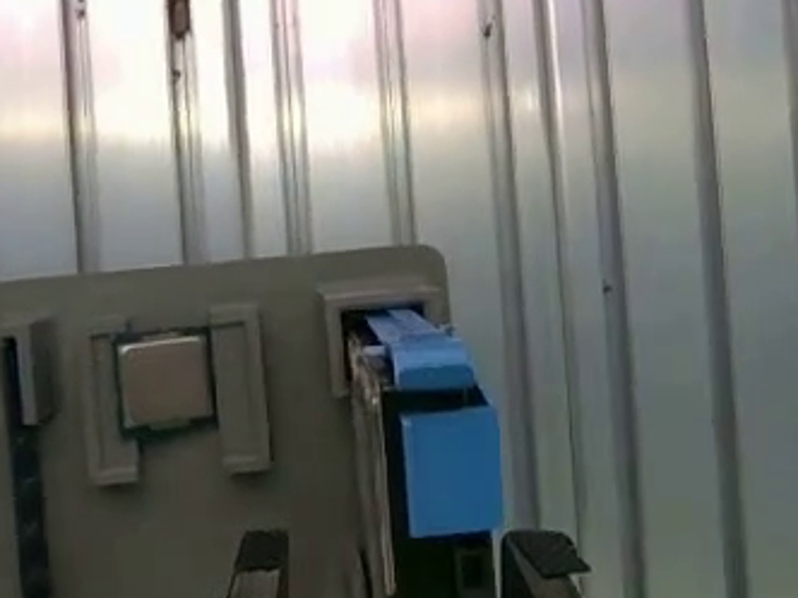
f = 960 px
Prompt: how wide is the chip located at column 162, row 385, more than 2 inches? Return a boolean.
Response: False

Prompt: Report the depth value at the chip located at column 162, row 385. Write numbers in words.
Response: Thirteen inches

